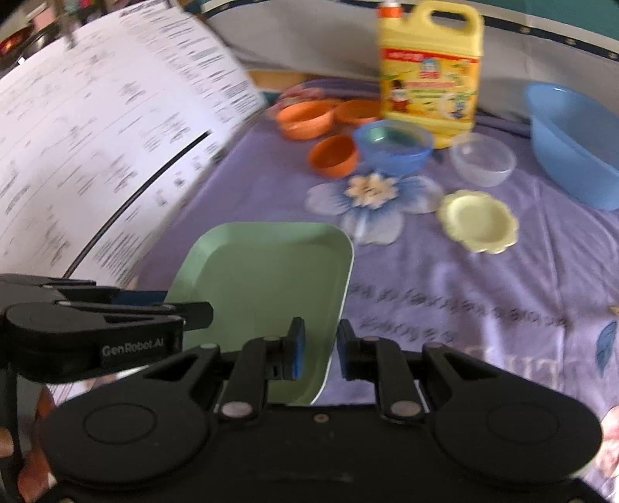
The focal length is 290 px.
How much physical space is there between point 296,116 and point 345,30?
20.3 centimetres

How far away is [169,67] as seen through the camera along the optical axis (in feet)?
1.421

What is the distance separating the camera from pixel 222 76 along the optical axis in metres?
0.526

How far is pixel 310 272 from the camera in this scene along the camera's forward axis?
180mm

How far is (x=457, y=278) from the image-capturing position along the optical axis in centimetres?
25.6

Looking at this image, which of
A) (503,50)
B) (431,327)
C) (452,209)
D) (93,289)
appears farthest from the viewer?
(503,50)

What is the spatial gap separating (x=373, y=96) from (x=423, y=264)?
1.209ft

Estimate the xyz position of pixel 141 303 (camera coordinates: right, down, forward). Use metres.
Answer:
(-0.133, 0.035, 0.184)

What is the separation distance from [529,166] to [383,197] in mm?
258

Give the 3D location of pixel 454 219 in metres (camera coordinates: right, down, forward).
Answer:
(0.152, -0.041, 0.300)

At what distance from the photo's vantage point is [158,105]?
41.4cm

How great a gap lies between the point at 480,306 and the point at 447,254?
0.220ft

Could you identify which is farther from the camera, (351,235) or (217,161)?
(217,161)

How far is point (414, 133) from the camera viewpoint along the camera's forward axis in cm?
36.9

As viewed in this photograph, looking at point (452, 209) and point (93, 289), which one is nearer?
point (93, 289)

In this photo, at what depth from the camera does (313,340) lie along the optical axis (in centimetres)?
15.2

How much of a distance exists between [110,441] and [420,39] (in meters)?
0.452

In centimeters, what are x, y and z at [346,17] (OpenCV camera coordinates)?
(4.9, -45.1, 40.3)

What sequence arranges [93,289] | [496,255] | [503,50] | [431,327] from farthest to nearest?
[503,50] > [496,255] > [431,327] > [93,289]

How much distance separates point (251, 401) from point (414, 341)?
196mm

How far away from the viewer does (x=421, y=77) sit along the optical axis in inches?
13.22

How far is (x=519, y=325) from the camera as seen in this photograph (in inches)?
8.37

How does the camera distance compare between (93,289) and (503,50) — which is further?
(503,50)
